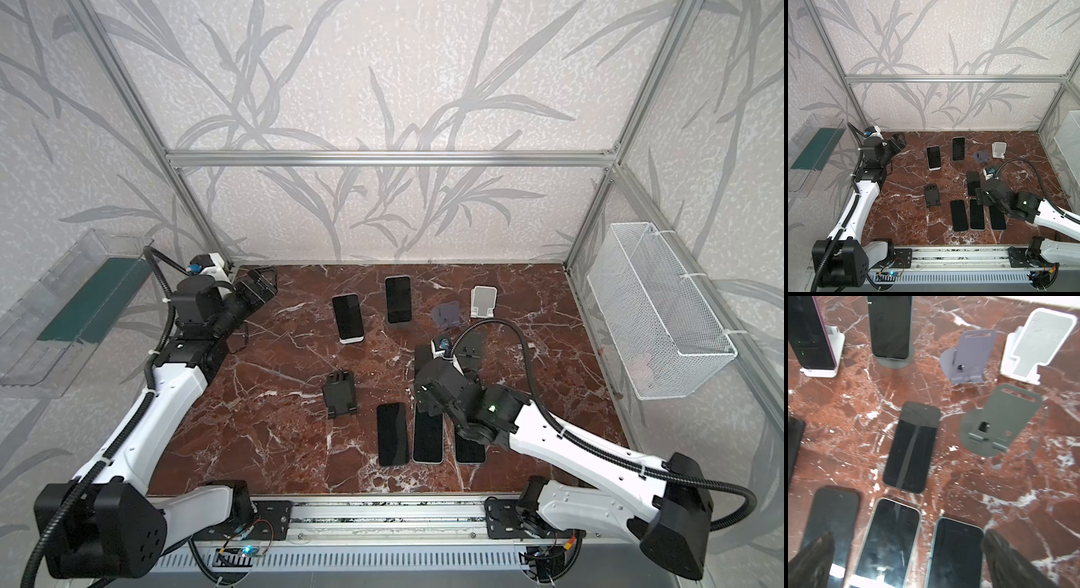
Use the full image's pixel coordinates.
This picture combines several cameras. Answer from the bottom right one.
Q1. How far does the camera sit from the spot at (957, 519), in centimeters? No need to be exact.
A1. 26

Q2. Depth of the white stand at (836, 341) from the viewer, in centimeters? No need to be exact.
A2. 32

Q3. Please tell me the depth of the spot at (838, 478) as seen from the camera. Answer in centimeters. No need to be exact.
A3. 25

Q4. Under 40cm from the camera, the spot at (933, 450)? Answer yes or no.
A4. yes

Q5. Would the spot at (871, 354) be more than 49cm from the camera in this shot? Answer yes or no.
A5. no

